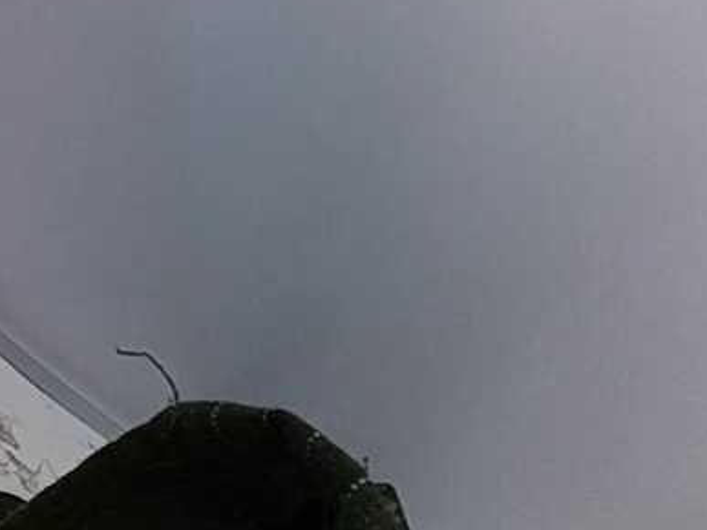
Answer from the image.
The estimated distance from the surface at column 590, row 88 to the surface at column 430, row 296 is 17.3 cm.
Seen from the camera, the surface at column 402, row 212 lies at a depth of 40.8 cm.
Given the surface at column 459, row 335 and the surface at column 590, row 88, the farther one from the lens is the surface at column 459, row 335.
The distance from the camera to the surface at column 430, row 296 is 42.5 cm.
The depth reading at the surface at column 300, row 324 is 45.7 cm.
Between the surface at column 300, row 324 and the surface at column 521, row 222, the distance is 17.4 cm.
